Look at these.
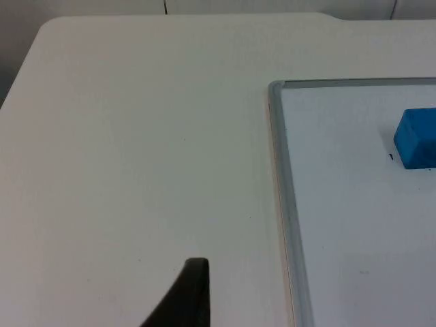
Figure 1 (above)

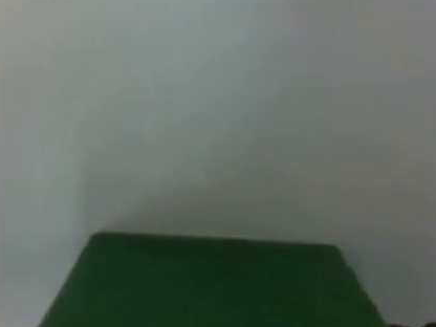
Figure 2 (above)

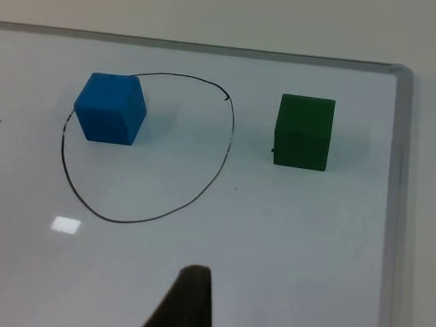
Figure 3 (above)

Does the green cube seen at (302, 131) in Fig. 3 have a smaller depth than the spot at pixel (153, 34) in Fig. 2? nope
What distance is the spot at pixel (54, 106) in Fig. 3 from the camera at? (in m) about 0.566 metres
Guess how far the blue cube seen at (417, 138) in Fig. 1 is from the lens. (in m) about 0.455 metres
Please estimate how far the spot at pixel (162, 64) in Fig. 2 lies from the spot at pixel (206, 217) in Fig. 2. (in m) about 0.033 metres
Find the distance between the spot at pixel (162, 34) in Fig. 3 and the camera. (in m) about 0.642 metres
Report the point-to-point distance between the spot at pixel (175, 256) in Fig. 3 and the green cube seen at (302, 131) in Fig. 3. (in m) about 0.152 metres
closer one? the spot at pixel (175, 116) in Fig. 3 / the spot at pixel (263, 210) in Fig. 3 the spot at pixel (263, 210) in Fig. 3
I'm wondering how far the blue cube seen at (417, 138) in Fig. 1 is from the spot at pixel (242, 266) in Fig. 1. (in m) about 0.233 metres
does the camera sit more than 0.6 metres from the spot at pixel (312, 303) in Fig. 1 nope
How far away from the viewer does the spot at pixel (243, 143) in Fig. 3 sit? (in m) about 0.505 metres
